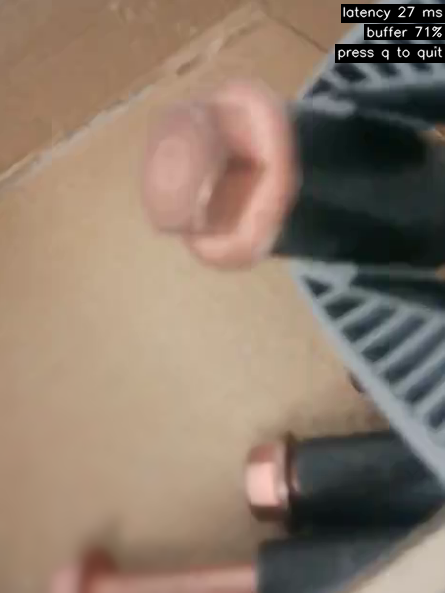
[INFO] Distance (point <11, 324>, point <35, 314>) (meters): 0.010
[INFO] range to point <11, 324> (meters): 0.162
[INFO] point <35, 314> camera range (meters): 0.162
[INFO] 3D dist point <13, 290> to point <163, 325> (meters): 0.062
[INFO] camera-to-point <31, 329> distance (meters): 0.160
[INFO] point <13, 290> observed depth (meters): 0.167
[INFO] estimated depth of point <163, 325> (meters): 0.151
